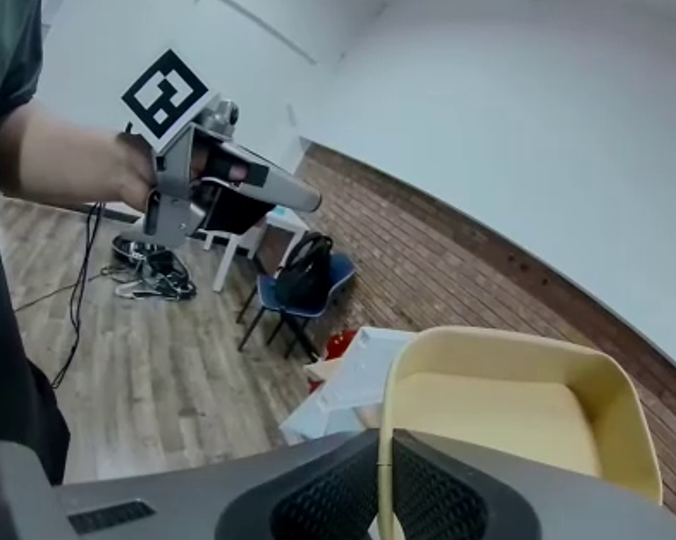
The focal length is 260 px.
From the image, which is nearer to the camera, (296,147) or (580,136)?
(580,136)

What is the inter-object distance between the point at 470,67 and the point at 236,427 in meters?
2.473

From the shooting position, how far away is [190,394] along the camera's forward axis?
1.257m

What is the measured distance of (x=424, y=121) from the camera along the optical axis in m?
1.470

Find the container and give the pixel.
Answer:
(510, 427)

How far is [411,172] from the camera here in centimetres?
146.1

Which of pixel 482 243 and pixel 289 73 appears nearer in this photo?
pixel 482 243

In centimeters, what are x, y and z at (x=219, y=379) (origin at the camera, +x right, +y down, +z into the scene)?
(-71.8, 61.8, 143.7)

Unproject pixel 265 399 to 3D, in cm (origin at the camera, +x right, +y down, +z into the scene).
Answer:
(-45.7, 76.0, 145.9)

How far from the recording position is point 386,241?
1.684 metres

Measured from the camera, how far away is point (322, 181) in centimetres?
233.6

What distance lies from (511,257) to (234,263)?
2.492 meters

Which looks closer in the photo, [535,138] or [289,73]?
[535,138]

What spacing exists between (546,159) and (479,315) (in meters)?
0.836

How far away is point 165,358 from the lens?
1.374 meters

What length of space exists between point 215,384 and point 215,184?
148.0 cm

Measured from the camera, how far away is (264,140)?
2.476 meters

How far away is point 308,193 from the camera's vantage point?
0.254 meters
